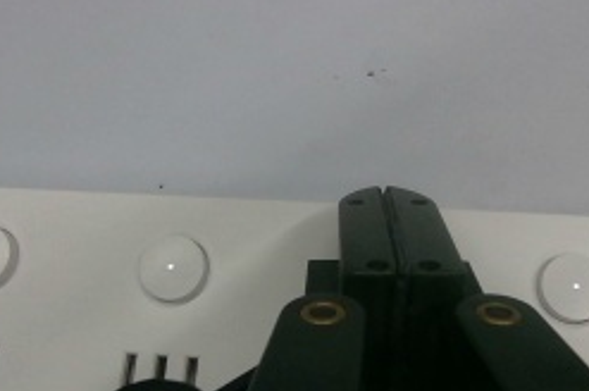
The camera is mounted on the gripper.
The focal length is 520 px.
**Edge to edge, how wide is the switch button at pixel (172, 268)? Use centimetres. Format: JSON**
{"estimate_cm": 1.4}

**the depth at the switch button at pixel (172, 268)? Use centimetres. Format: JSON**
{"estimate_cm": 11.1}

